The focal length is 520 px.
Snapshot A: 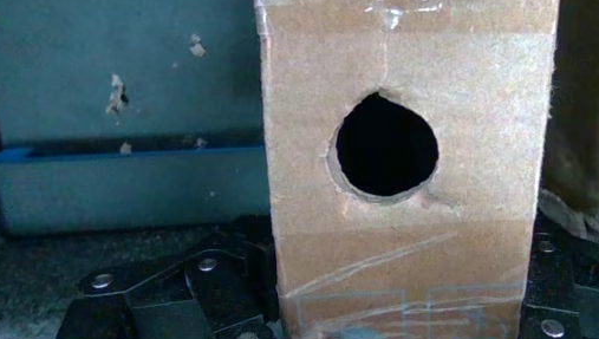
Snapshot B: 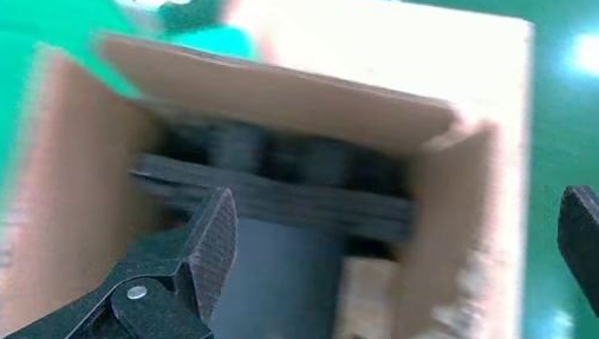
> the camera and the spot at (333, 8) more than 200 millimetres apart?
Yes.
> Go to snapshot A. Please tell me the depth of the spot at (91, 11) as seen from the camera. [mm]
Roughly 235 millimetres.
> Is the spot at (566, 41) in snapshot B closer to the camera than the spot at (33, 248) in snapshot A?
No.
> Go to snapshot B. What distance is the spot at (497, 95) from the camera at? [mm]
Roughly 498 millimetres.
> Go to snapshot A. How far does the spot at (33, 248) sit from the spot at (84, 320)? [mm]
Roughly 167 millimetres.
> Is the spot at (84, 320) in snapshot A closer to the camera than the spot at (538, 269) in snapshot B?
Yes.
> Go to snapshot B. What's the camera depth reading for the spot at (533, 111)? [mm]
Roughly 510 millimetres.
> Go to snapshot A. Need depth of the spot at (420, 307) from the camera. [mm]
Roughly 102 millimetres.
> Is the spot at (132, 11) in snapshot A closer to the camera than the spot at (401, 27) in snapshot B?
Yes.
